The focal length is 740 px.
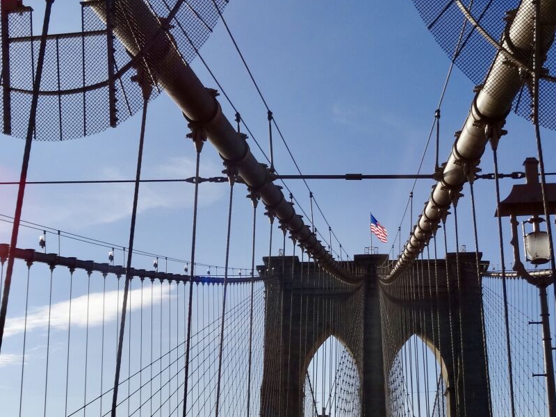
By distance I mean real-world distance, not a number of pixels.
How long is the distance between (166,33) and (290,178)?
597 centimetres

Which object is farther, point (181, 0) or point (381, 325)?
point (381, 325)

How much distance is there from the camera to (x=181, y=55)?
5912 millimetres

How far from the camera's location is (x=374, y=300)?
38499 millimetres

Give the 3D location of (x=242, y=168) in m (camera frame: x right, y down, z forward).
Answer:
(-0.44, -0.49, 9.43)

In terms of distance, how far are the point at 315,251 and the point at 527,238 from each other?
10885 millimetres

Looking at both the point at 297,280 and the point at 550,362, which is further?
the point at 297,280

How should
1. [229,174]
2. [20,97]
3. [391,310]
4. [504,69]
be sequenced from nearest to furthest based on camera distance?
1. [20,97]
2. [504,69]
3. [229,174]
4. [391,310]

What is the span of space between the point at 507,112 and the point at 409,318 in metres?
24.8

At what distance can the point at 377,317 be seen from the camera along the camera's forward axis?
39686 mm

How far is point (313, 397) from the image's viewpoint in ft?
94.1

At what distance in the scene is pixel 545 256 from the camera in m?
6.31

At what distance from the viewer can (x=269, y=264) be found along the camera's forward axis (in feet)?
73.8

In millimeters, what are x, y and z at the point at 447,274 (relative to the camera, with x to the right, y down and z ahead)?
(2476, 958, 10595)

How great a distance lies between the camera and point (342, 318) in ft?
131

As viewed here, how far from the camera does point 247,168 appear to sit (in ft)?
31.2

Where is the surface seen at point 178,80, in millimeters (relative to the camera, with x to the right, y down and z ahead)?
(-840, -1076, 6516)

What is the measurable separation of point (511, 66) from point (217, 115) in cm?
294

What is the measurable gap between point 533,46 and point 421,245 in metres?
12.0

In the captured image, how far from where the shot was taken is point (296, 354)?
4337 centimetres

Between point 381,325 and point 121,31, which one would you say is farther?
point 381,325

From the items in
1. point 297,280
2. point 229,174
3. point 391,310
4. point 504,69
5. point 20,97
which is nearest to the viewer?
point 20,97

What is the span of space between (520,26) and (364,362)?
35912 millimetres
